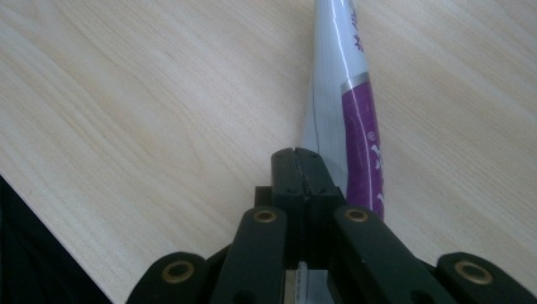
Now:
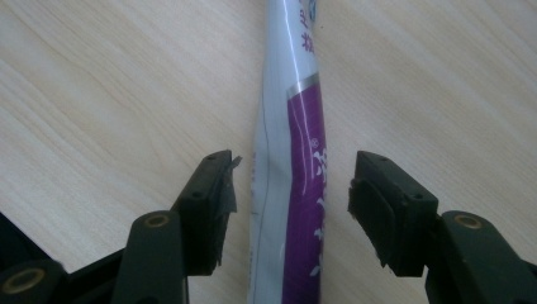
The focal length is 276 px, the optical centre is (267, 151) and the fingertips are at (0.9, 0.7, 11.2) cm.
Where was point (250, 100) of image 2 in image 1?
[291, 106]
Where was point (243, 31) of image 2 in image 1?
[286, 44]
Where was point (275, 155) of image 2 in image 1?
[327, 152]
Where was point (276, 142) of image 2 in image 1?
[328, 139]
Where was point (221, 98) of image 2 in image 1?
[262, 103]
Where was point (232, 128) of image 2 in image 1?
[274, 132]
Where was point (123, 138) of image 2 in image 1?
[163, 139]
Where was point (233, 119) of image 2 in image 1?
[275, 123]
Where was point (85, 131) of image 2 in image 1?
[126, 130]
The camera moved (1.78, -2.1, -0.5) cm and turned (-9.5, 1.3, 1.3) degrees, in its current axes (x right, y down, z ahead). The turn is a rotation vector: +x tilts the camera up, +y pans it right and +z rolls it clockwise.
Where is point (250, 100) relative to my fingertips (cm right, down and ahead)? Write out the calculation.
In image 1: (291, 106)
Lens distortion: small
Corrected for the turn = (291, 106) rotated by (9.5, -1.3, -1.3) degrees = (284, 57)
Parallax in y = 57 - 100 = -43 px
Pixels from centre = 57 - 151 = -94 px
Depth = (focal length * move down - pixels from centre * move ahead) / parallax = (276 * (-2.1) - (-94) * (-0.5)) / (-43) = (-579.6 - 47) / (-43) = -626.6 / (-43) = 14.6 cm
Right of the camera = (x - centre x) * depth / focal length = (250 - 267) * 14.6 / 276 = -0.9 cm
Down from the camera = (y - centre y) * depth / focal length = (100 - 151) * 14.6 / 276 = -2.7 cm
Offset = (right, down, depth) - fingertips = (-0.9, -2.7, 14.6) - (0.9, 0.7, 11.2) = (-1.8, -3.4, 3.4) cm
Is that point where the fingertips would close? no
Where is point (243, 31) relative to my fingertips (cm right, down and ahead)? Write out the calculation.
In image 1: (286, 44)
Lens distortion: small
Corrected for the turn = (286, 44) rotated by (9.5, -1.3, -1.3) degrees = (278, -13)
Parallax in y = -13 - 31 = -44 px
Pixels from centre = -13 - 151 = -164 px
Depth = (focal length * move down - pixels from centre * move ahead) / parallax = (276 * (-2.1) - (-164) * (-0.5)) / (-44) = (-579.6 - 82) / (-44) = -661.6 / (-44) = 15.0 cm
Right of the camera = (x - centre x) * depth / focal length = (243 - 267) * 15.0 / 276 = -1.3 cm
Down from the camera = (y - centre y) * depth / focal length = (31 - 151) * 15.0 / 276 = -6.5 cm
Offset = (right, down, depth) - fingertips = (-1.3, -6.5, 15.0) - (0.9, 0.7, 11.2) = (-2.2, -7.2, 3.8) cm
Is that point where the fingertips would close? no
